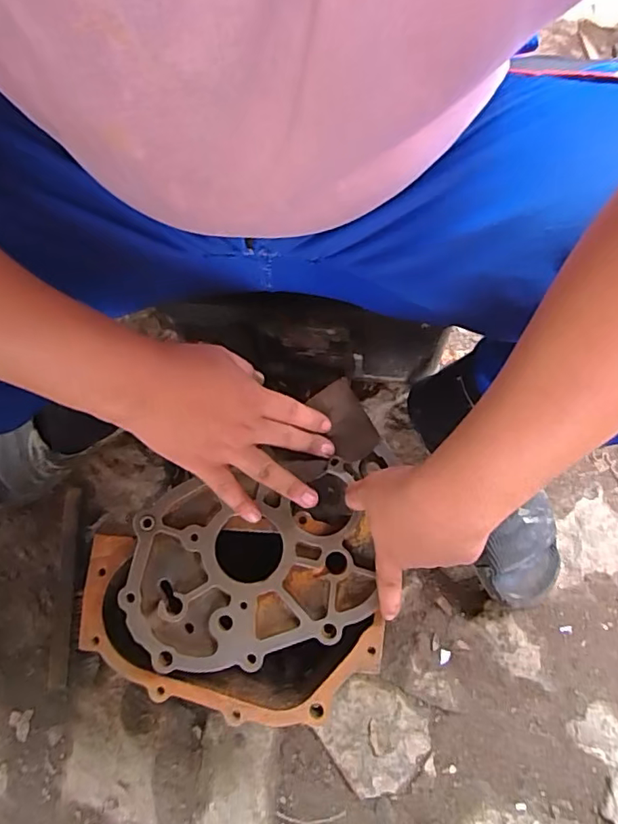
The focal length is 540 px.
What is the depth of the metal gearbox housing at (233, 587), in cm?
51.7
